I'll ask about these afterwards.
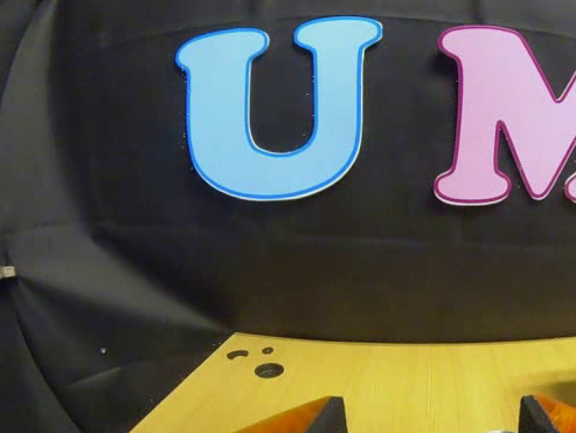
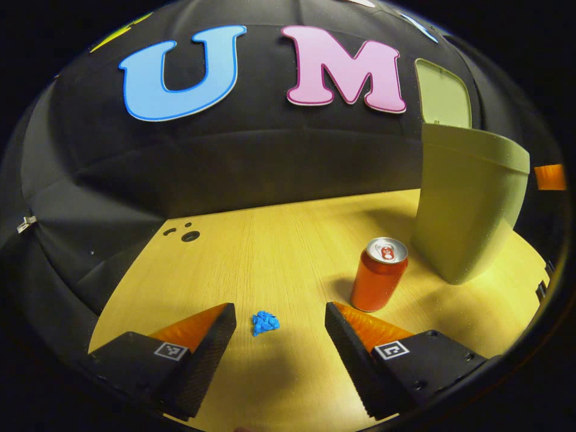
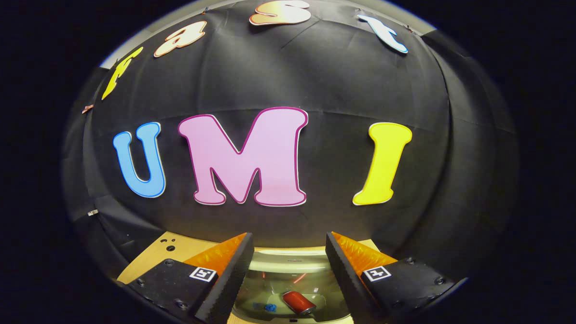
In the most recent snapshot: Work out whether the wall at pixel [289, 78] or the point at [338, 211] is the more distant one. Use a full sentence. Between the wall at pixel [289, 78] and the point at [338, 211], the object deeper in the scene is the point at [338, 211].
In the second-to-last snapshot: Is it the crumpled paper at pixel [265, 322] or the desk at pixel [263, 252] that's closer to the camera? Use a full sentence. Of the two, the crumpled paper at pixel [265, 322] and the desk at pixel [263, 252], the one nearest the camera is the crumpled paper.
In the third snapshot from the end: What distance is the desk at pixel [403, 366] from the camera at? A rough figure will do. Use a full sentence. From where the picture was taken, the desk at pixel [403, 366] is about 57 cm away.
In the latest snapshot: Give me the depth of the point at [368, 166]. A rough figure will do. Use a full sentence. Looking through the camera, the point at [368, 166] is about 40 cm away.
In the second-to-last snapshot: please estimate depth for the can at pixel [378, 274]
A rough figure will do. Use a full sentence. The camera is separated from the can at pixel [378, 274] by 20 cm.
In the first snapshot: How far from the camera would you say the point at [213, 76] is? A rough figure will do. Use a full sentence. The image puts the point at [213, 76] at a depth of 60 cm.
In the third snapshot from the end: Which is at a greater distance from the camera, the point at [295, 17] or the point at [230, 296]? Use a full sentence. Comparing the point at [295, 17] with the point at [230, 296], the object at greater depth is the point at [230, 296].
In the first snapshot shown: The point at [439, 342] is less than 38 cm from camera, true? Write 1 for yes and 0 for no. 0
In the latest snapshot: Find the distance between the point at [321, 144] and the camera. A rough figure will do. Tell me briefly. The camera depth at the point at [321, 144] is 37 cm.
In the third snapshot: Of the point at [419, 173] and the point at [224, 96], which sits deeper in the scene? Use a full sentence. Of the point at [419, 173] and the point at [224, 96], the more distant from the viewpoint is the point at [419, 173].
